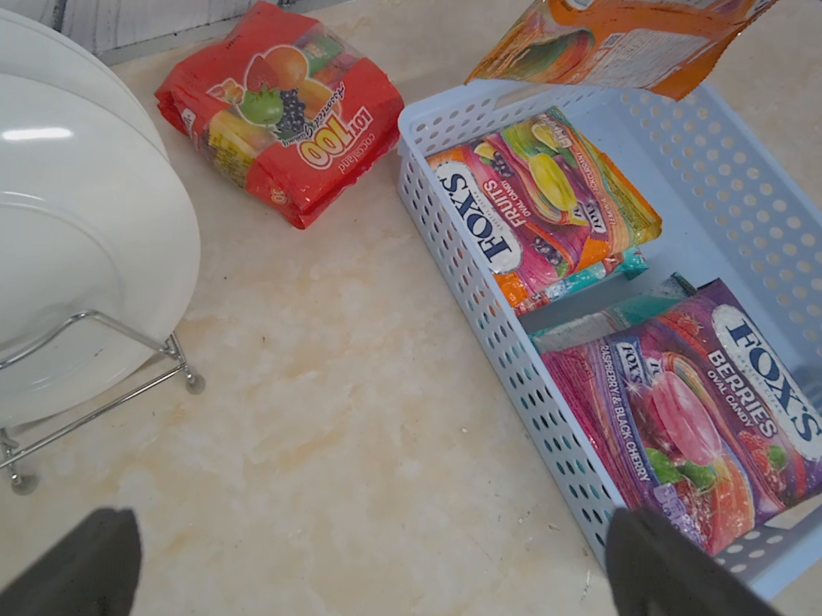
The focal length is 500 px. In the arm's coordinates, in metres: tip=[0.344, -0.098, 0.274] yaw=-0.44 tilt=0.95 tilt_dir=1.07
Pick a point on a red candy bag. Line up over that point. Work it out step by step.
Red candy bag: at (282, 104)
Going straight down, the gripper lands at: (322, 517)
Error right in the picture: about -0.039 m
Error up in the picture: about 0.264 m
Picture right, in the arm's axes = (cos(yaw), sin(yaw)) = (cos(-0.44), sin(-0.44)) = (0.905, -0.426)
Picture up, in the arm's axes = (-sin(yaw), cos(yaw)) = (0.426, 0.905)
Move = error right * picture right + error up * picture up = -0.039 * (0.905, -0.426) + 0.264 * (0.426, 0.905) = (0.077, 0.256) m
Target = tip + move = (0.344, -0.098) + (0.077, 0.256) = (0.421, 0.158) m
Distance to move = sqrt(0.077^2 + 0.256^2) = 0.267 m
Lined up to begin with (within 0.02 m)? 0.267 >= 0.02, so no
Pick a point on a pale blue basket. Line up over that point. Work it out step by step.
Pale blue basket: at (748, 233)
Going straight down, the gripper lands at: (322, 517)
Error right in the picture: about 0.332 m
Error up in the picture: about 0.187 m
Picture right, in the arm's axes = (cos(yaw), sin(yaw)) = (cos(-0.44), sin(-0.44)) = (0.905, -0.426)
Picture up, in the arm's axes = (-sin(yaw), cos(yaw)) = (0.426, 0.905)
Move = error right * picture right + error up * picture up = 0.332 * (0.905, -0.426) + 0.187 * (0.426, 0.905) = (0.380, 0.028) m
Target = tip + move = (0.344, -0.098) + (0.380, 0.028) = (0.724, -0.070) m
Distance to move = sqrt(0.380^2 + 0.028^2) = 0.381 m
Lined up to begin with (within 0.02 m)? 0.381 >= 0.02, so no
